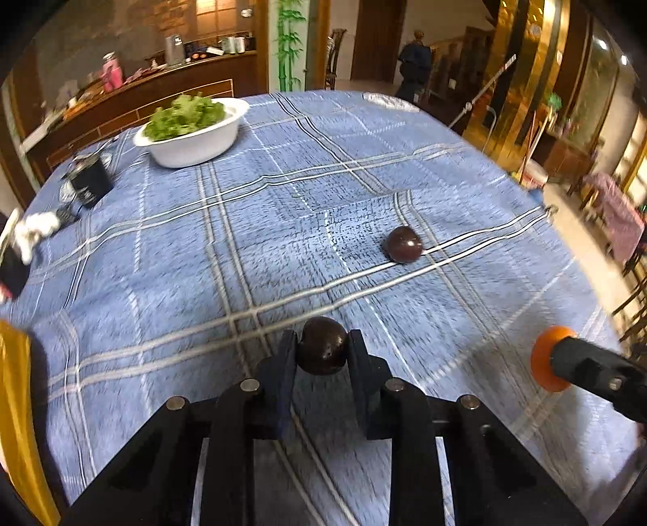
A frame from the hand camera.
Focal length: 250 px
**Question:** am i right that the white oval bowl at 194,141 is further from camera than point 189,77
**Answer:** no

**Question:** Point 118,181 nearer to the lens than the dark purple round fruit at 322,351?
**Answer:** no

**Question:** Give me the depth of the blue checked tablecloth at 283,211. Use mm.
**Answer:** 203

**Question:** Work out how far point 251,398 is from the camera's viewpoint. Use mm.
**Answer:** 69

